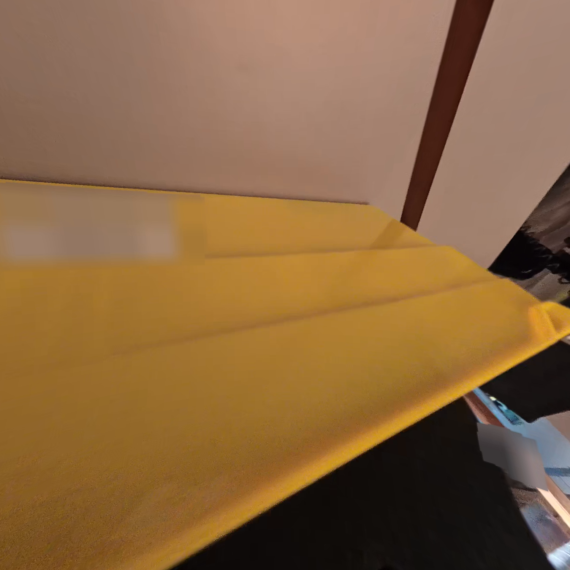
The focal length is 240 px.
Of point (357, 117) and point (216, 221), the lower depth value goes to point (216, 221).
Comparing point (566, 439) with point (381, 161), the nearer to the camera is point (381, 161).
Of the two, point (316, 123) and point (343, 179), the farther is point (343, 179).
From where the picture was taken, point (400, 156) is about 13.1cm away.
